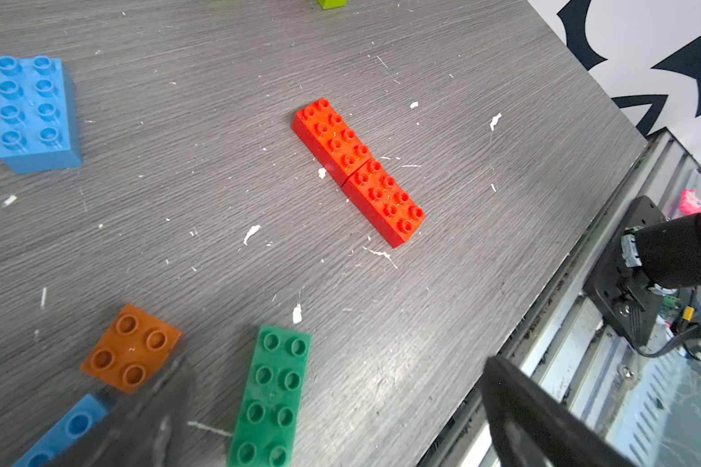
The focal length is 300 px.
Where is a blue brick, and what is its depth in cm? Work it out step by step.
Pixel: (33, 87)
Opposite edges: (27, 59), (41, 170)
Span in the image = sqrt((41 - 27)^2 + (170 - 59)^2) = 112 px
True span: about 6.8 cm
Depth = focal length * true span / span in the image = 300 * 6.8 / 112 = 18.2 cm
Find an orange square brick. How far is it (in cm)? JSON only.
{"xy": [136, 345], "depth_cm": 15.2}
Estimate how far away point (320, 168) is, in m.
0.25
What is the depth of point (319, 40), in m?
0.31
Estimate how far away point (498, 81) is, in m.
0.40
